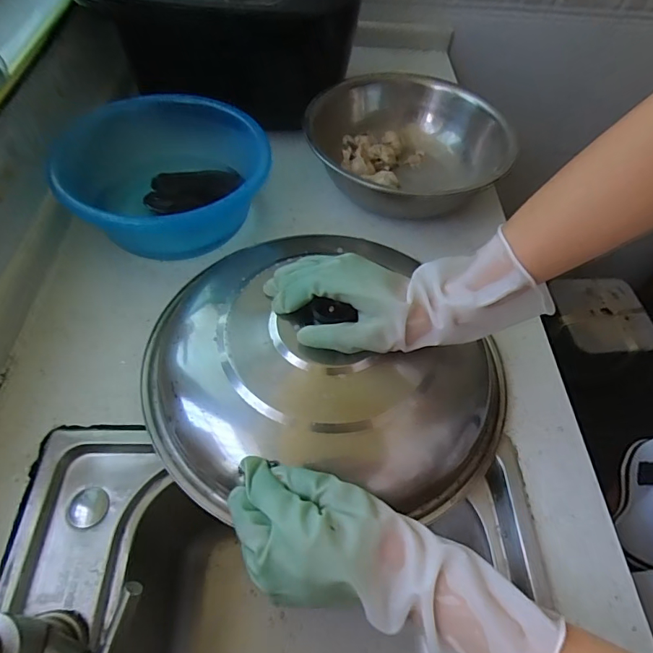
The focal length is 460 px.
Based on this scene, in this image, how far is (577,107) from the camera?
972 millimetres

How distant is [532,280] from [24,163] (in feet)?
1.723

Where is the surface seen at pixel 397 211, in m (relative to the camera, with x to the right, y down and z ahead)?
(0.092, -0.148, 0.596)

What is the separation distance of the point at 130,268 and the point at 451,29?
750 millimetres

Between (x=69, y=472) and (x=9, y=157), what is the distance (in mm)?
330

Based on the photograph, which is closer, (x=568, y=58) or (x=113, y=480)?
(x=113, y=480)

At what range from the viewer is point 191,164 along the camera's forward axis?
0.643 m

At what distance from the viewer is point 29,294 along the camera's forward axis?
19.92 inches

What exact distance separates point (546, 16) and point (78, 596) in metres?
1.108

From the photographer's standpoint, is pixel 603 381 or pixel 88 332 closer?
pixel 88 332

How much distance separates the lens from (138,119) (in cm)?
59.3

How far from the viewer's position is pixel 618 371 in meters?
1.332

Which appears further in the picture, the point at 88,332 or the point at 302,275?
the point at 88,332

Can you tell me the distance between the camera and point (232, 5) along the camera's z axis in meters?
0.548

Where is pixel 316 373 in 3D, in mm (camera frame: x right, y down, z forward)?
(-9, 41, 403)

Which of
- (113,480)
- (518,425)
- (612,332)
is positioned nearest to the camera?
(113,480)

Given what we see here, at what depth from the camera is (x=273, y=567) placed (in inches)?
12.32

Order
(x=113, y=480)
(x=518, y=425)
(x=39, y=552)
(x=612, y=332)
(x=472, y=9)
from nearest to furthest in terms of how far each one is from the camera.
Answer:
(x=39, y=552) < (x=113, y=480) < (x=518, y=425) < (x=472, y=9) < (x=612, y=332)

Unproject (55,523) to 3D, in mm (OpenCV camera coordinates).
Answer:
(-224, 162, 382)

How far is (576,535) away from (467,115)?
1.721 feet

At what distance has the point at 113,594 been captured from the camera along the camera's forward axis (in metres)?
0.366

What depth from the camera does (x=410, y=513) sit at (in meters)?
0.386

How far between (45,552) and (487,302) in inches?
15.92
